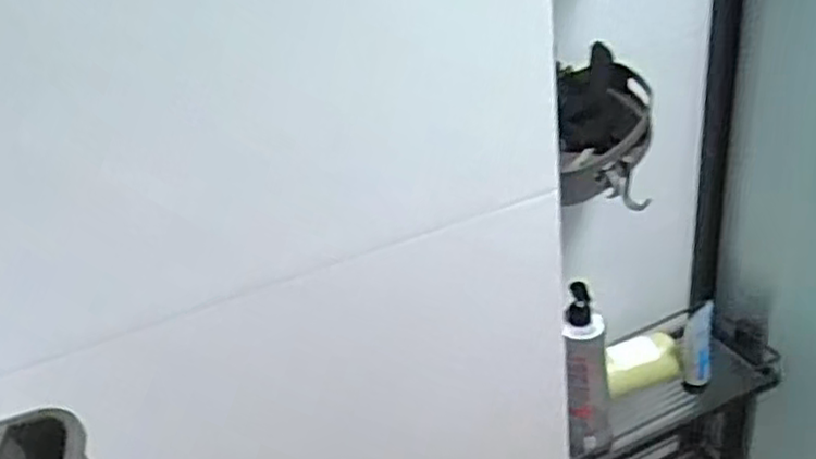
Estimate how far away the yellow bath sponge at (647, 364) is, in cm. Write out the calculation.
Endpoints: (606, 372), (679, 349)
Physical size ≈ 11.5 cm
Size in the image = √((679 - 606)² + (372 - 349)²) = 77 px
Focal length ≈ 780 px
Depth = focal length · physical size / size in the image = 780 · 11.5 / 77 = 116.5 cm
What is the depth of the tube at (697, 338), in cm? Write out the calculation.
Endpoints: (701, 305), (699, 387)
Physical size ≈ 12.0 cm
Size in the image = √((701 - 699)² + (387 - 305)²) = 82 px
Depth = focal length · physical size / size in the image = 780 · 12.0 / 82 = 114.1 cm
